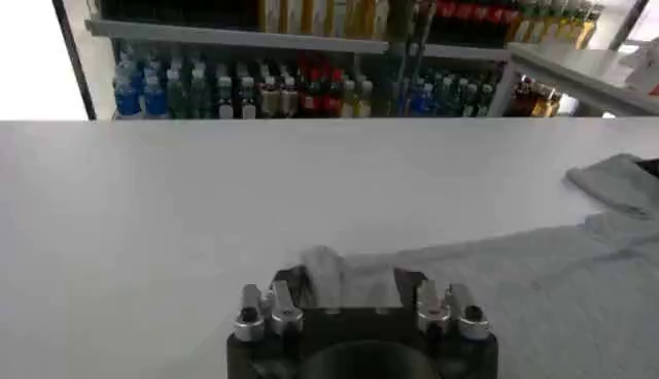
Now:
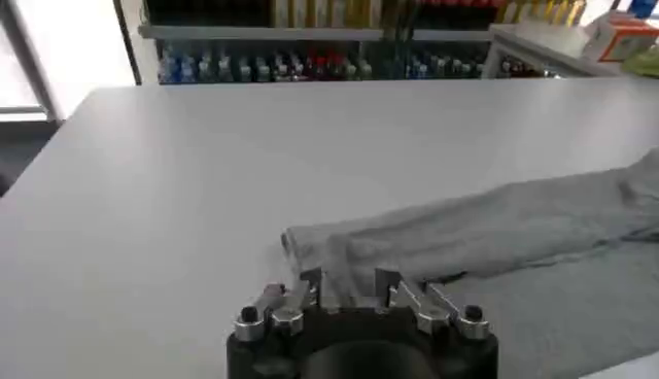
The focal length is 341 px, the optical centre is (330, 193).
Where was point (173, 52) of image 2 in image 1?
[133, 54]
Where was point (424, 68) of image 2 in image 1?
[430, 87]
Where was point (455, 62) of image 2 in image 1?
[461, 81]
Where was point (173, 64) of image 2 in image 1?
[133, 70]
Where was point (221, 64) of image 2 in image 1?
[195, 73]
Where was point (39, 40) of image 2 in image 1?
out of view
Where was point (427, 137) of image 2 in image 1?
[547, 230]
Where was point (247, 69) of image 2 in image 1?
[227, 80]
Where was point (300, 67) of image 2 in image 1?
[290, 80]
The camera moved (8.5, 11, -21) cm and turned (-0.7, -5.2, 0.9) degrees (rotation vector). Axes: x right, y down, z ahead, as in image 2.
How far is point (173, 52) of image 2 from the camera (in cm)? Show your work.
In image 1: (133, 54)
Lens distortion: small
Corrected for the turn = (133, 54) rotated by (0.7, 5.2, -0.9) degrees = (169, 58)
Shift in y = 58 − 52 = 6 px, too small to triangulate
Estimated depth ≈ 140.0 cm
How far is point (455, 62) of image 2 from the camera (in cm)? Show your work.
In image 1: (461, 81)
Lens distortion: small
Corrected for the turn = (461, 81) rotated by (0.7, 5.2, -0.9) degrees = (497, 69)
Shift in x = 497 − 455 = 42 px
Pixels from centre = 497 − 330 = 167 px
Depth = (focal length × move right − pixels from centre × move ahead) / shift = (341 × 8.5 − 167 × (-21)) / 42 = (2898.5 − (-3507)) / 42 = 6405.5 / 42 = 152.5 cm
